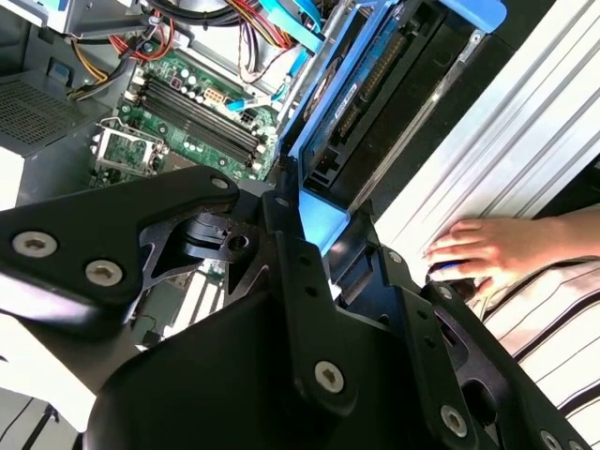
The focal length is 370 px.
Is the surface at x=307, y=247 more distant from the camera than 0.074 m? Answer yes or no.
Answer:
Yes.
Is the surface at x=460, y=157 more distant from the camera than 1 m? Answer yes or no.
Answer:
No.
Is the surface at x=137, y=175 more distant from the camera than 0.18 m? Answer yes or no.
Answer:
Yes.
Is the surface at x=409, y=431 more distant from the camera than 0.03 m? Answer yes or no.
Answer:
Yes.
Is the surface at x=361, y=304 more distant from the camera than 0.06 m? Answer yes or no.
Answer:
Yes.
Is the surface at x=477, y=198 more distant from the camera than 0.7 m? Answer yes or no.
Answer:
No.
